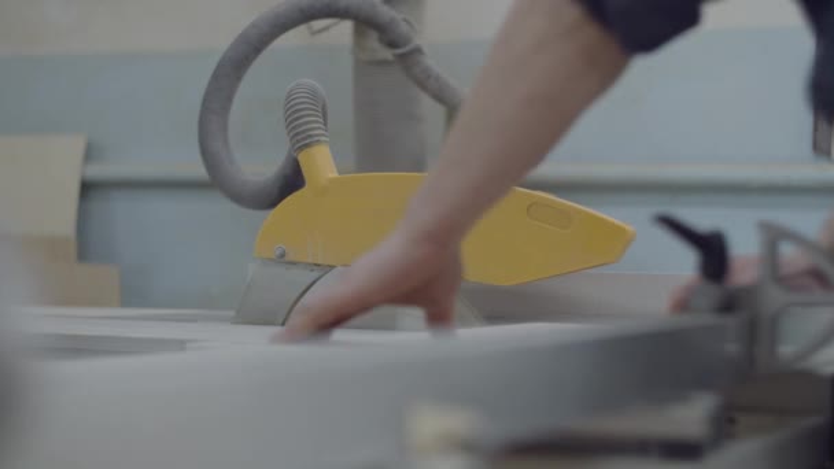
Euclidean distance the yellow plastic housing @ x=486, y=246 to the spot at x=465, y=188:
0.51 m
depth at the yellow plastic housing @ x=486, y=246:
1.68 m
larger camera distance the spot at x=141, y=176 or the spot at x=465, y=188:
The spot at x=141, y=176
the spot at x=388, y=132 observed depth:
2.11 m
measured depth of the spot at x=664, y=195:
2.20 m
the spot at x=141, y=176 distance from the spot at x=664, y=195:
0.73 m
